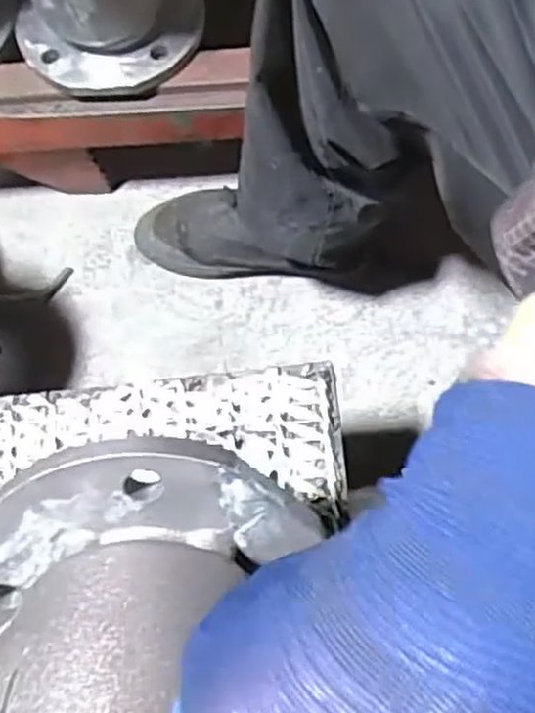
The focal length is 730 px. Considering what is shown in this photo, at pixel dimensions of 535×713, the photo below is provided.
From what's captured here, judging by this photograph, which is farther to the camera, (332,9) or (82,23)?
(82,23)

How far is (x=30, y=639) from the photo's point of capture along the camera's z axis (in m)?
0.305

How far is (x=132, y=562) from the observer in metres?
0.318

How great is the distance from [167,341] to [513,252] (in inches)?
21.16

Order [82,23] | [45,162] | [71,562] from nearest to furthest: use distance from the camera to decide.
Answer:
1. [71,562]
2. [82,23]
3. [45,162]

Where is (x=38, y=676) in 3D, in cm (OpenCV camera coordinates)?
(-8.5, 11.9, 28.5)

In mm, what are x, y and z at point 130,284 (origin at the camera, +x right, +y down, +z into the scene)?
(-139, -76, 756)

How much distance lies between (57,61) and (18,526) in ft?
1.622

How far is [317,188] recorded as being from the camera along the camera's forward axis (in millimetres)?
504

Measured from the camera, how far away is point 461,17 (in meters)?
0.291

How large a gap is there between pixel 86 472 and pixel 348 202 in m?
0.287

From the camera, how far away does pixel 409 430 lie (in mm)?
680

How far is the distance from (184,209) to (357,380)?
23.8cm

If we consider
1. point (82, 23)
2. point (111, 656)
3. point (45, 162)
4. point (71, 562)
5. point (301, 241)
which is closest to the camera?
point (111, 656)

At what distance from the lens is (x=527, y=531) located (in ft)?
0.526

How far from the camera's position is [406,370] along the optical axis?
69.9 cm

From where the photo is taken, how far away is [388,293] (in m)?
0.725

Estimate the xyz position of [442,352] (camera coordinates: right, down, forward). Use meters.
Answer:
(0.171, -0.005, 0.703)

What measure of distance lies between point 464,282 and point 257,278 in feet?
0.683

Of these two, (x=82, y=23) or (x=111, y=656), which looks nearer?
(x=111, y=656)

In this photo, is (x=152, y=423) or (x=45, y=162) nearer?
(x=152, y=423)

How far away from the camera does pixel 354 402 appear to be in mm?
692

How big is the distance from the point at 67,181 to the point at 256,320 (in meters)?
0.249
